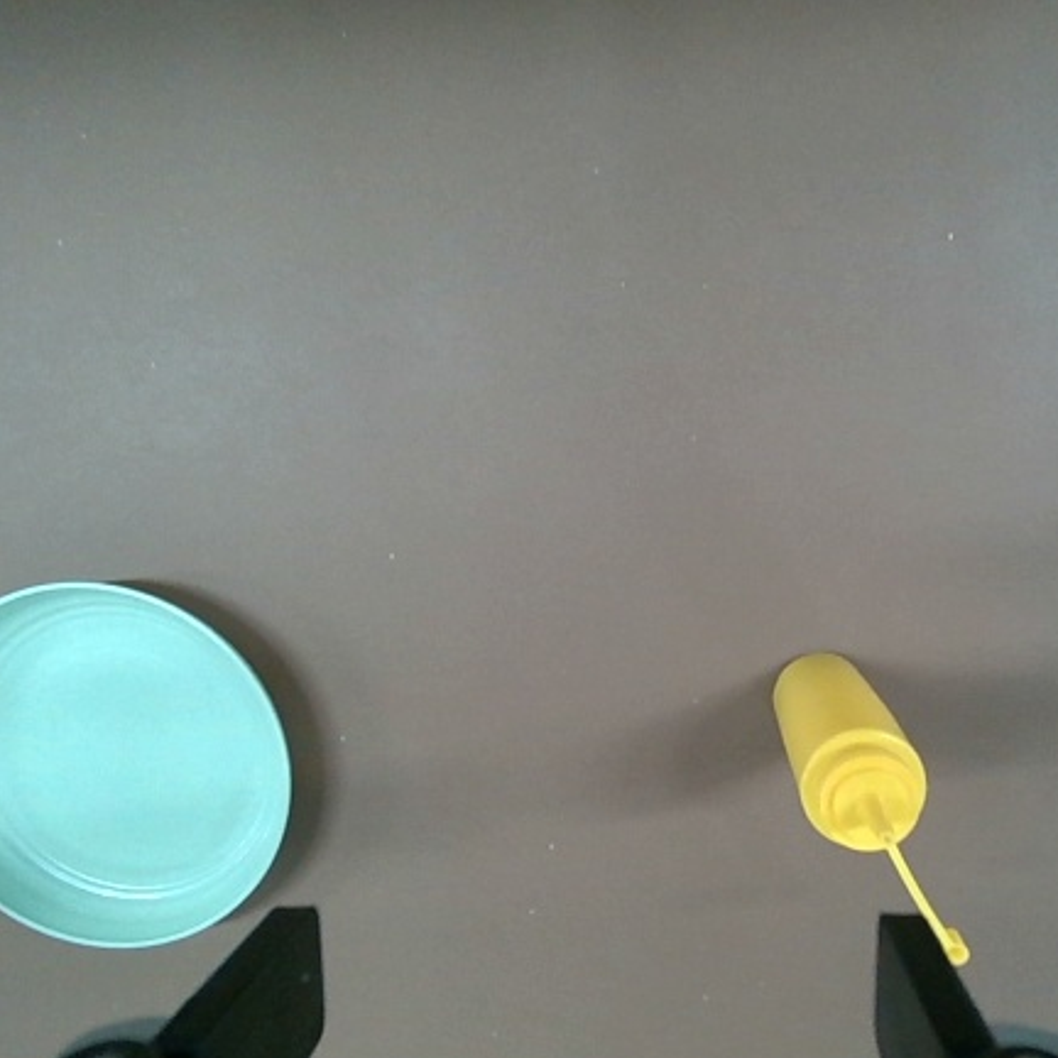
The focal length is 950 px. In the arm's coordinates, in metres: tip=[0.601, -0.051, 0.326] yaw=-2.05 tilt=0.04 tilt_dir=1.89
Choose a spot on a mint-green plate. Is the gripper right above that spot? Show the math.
Mint-green plate: at (94, 743)
Spot straight below the gripper: (662, 612)
Error right in the picture ≈ -0.304 m
Error up in the picture ≈ -0.069 m
Picture right, in the arm's axes = (cos(yaw), sin(yaw)) = (cos(-2.05), sin(-2.05)) = (-0.461, -0.887)
Picture up, in the arm's axes = (-sin(yaw), cos(yaw)) = (0.887, -0.461)
Move = error right * picture right + error up * picture up = -0.304 * (-0.461, -0.887) + (-0.069) * (0.887, -0.461) = (0.079, 0.301) m
Target = tip + move = (0.601, -0.051) + (0.079, 0.301) = (0.680, 0.250) m
Distance to move = sqrt(0.079^2 + 0.301^2) = 0.311 m
Lined up (within 0.02 m)? 0.311 >= 0.02, so no
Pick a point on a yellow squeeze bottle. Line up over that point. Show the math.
Yellow squeeze bottle: at (855, 767)
Spot straight below the gripper: (662, 612)
Error right in the picture ≈ 0.076 m
Error up in the picture ≈ -0.035 m
Picture right, in the arm's axes = (cos(yaw), sin(yaw)) = (cos(-2.05), sin(-2.05)) = (-0.461, -0.887)
Picture up, in the arm's axes = (-sin(yaw), cos(yaw)) = (0.887, -0.461)
Move = error right * picture right + error up * picture up = 0.076 * (-0.461, -0.887) + (-0.035) * (0.887, -0.461) = (-0.066, -0.051) m
Target = tip + move = (0.601, -0.051) + (-0.066, -0.051) = (0.535, -0.102) m
Distance to move = sqrt((-0.066)^2 + (-0.051)^2) = 0.083 m
Already lined up (within 0.02 m)? 0.083 >= 0.02, so no
